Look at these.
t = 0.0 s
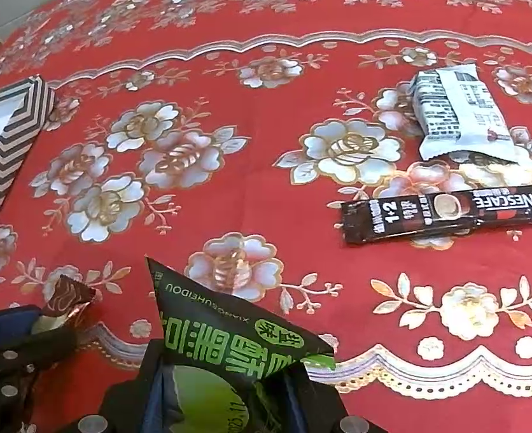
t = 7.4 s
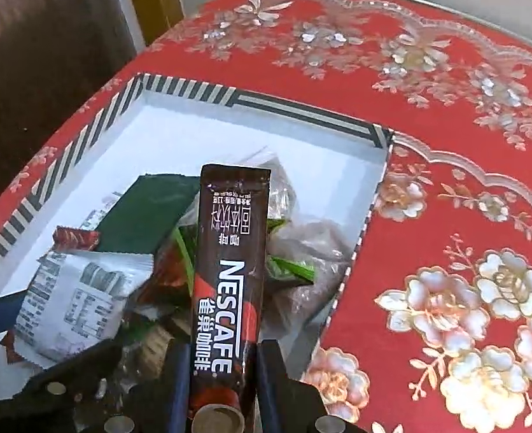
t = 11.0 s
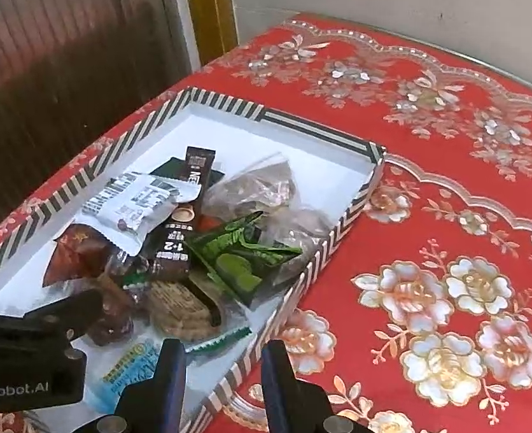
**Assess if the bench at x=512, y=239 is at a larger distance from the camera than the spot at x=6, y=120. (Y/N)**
N

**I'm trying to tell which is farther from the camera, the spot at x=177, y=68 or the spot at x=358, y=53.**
spot at x=177, y=68

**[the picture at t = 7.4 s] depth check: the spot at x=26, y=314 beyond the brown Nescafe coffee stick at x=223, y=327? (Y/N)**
Y

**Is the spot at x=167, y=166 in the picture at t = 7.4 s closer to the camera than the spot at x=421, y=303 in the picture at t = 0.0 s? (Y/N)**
N

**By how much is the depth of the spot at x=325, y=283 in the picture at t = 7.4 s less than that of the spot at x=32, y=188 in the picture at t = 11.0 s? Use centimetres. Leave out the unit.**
36.9

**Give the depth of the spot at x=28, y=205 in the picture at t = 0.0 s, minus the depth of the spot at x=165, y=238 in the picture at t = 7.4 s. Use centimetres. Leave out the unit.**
3.9

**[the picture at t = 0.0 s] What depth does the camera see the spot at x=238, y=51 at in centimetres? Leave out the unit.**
31.6

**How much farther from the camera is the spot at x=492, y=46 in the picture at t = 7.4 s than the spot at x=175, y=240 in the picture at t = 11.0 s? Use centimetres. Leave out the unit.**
15.3

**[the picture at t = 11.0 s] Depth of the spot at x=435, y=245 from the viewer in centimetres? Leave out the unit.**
30.1

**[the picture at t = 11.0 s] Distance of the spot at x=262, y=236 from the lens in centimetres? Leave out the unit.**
26.7

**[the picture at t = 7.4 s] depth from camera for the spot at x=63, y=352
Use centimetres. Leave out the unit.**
15.6

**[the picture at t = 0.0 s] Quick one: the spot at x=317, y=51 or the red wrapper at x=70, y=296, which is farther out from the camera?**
spot at x=317, y=51

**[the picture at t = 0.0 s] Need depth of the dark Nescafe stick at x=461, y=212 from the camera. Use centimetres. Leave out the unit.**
18.6

